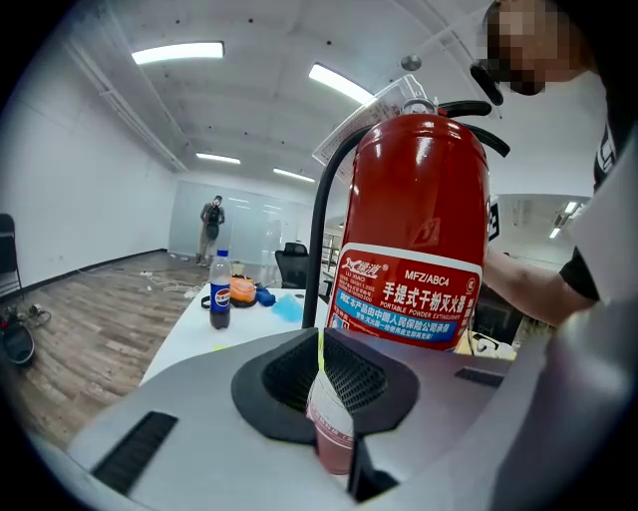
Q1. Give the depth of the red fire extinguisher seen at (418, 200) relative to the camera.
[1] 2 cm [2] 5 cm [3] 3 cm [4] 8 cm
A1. 4

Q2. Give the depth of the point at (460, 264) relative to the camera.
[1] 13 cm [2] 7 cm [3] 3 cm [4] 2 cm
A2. 2

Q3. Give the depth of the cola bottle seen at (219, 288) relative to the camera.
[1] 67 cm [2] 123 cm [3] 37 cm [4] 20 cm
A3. 3

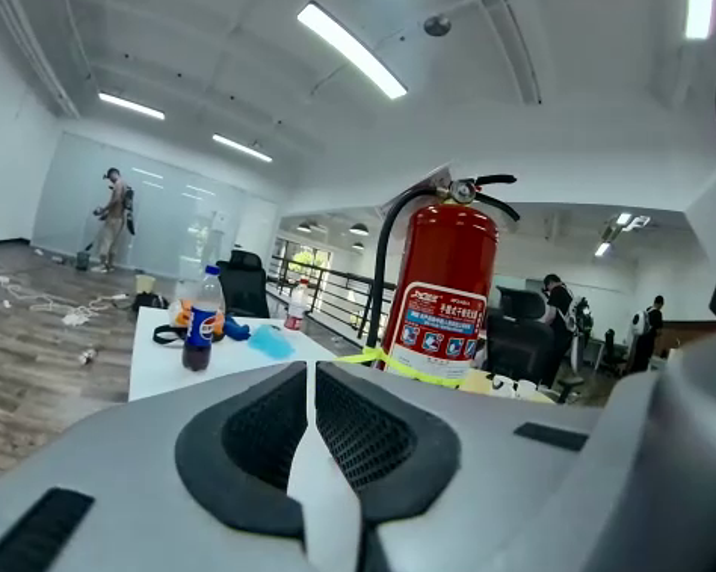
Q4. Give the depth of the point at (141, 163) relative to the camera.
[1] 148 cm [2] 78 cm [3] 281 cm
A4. 3

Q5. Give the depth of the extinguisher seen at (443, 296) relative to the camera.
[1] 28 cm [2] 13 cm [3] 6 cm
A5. 1

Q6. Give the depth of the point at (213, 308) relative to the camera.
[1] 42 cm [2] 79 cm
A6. 1

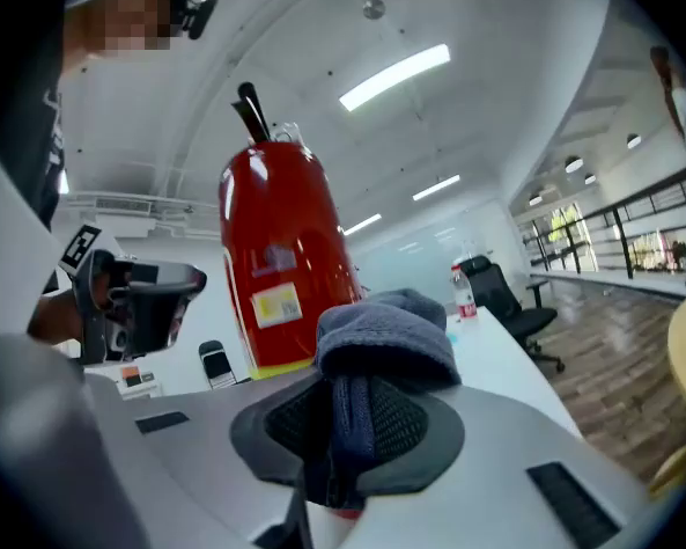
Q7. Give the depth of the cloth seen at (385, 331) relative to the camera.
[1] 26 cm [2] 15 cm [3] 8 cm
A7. 3

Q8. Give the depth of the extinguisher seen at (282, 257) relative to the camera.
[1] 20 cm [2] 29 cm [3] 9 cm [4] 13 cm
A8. 4

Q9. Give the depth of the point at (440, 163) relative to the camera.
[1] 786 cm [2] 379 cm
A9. 2

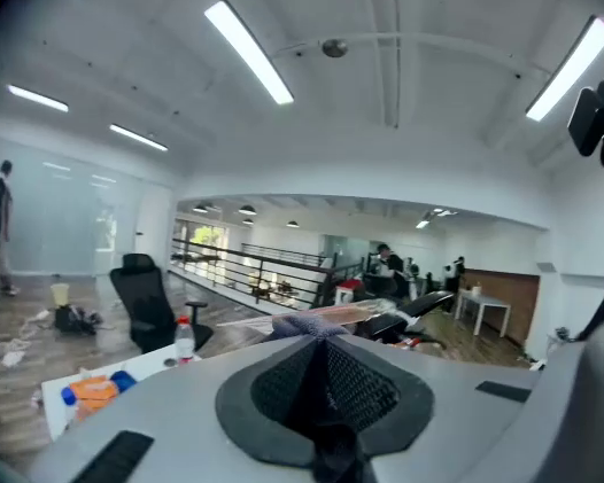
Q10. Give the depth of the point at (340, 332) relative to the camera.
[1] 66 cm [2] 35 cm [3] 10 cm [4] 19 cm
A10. 3

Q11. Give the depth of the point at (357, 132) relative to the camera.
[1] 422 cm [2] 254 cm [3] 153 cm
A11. 2

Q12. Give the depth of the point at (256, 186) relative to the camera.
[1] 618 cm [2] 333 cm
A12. 2

